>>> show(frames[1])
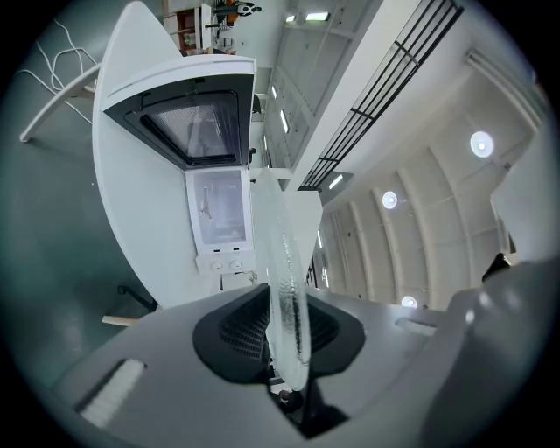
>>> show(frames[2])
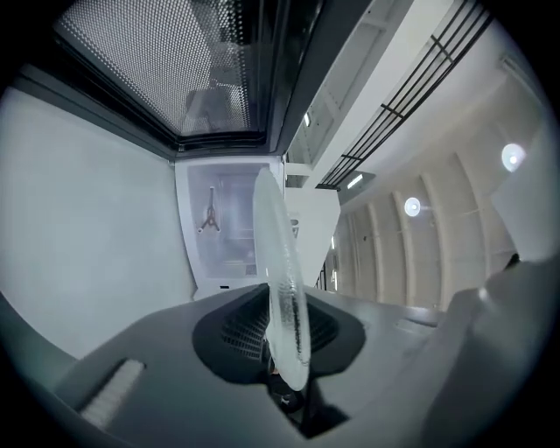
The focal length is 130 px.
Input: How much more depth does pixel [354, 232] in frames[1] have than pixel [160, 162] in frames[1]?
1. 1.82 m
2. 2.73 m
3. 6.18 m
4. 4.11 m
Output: 4. 4.11 m
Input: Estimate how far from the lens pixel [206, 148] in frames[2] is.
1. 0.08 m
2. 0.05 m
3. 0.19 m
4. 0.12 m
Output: 3. 0.19 m
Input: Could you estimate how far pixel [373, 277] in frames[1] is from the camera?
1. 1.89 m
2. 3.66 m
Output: 2. 3.66 m
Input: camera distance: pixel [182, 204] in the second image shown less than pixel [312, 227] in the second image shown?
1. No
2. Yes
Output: 2. Yes
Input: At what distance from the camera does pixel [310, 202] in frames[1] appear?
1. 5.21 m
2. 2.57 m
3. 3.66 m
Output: 3. 3.66 m
